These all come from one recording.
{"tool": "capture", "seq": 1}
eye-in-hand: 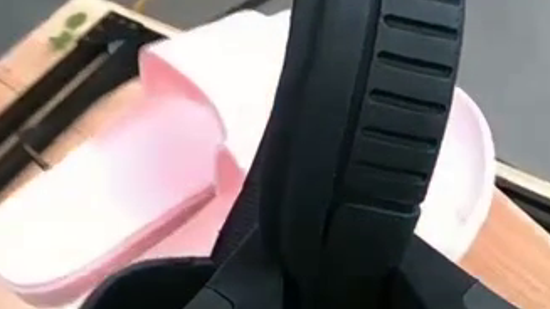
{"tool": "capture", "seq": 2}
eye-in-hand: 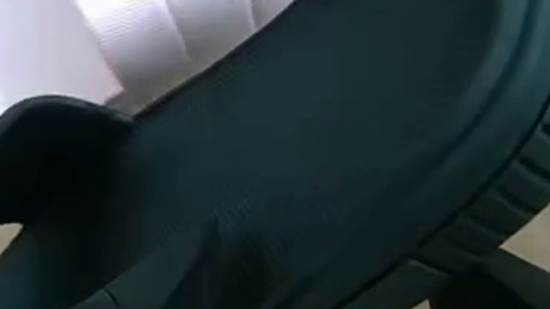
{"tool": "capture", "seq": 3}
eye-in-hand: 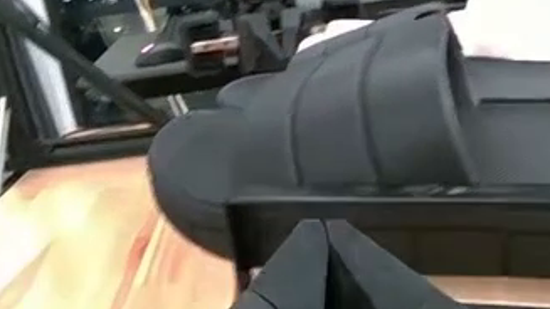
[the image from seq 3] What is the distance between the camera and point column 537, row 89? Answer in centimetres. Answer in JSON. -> {"answer_cm": 24.5}
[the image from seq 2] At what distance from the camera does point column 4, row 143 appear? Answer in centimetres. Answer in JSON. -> {"answer_cm": 13.9}
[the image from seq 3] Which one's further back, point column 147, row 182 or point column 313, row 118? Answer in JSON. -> {"answer": "point column 147, row 182"}
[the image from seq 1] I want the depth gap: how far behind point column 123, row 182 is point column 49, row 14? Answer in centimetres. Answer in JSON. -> {"answer_cm": 190.5}
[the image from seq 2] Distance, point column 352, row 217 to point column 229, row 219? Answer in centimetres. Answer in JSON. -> {"answer_cm": 3.1}
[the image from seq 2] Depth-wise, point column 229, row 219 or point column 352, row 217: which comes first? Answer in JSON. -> {"answer": "point column 352, row 217"}
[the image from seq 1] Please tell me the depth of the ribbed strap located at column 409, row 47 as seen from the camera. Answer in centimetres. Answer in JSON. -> {"answer_cm": 7.8}
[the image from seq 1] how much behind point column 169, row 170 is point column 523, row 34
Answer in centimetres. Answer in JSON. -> {"answer_cm": 137.8}
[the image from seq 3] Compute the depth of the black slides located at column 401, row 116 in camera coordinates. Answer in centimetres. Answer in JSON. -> {"answer_cm": 15.7}
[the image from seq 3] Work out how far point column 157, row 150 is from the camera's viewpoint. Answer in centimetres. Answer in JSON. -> {"answer_cm": 22.4}
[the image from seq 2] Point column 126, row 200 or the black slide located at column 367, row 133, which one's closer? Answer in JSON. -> {"answer": "black slide located at column 367, row 133"}
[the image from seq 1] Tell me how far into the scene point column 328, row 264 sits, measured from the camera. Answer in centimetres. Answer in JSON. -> {"answer_cm": 8.4}
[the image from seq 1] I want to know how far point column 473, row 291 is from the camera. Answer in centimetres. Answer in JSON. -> {"answer_cm": 7.3}
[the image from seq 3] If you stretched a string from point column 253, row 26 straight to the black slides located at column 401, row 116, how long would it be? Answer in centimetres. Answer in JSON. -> {"answer_cm": 42.0}
